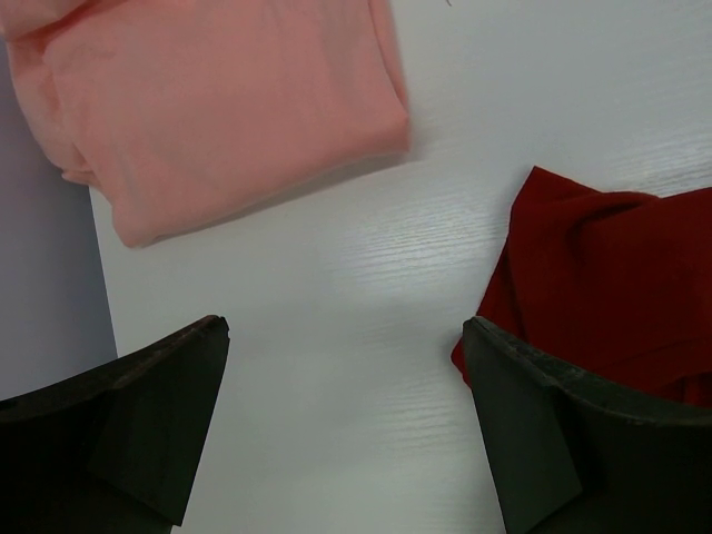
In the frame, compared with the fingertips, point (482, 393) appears lower.
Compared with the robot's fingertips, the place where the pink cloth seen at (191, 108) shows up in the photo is higher.
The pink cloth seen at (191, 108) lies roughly 0.177 metres from the fingertips.
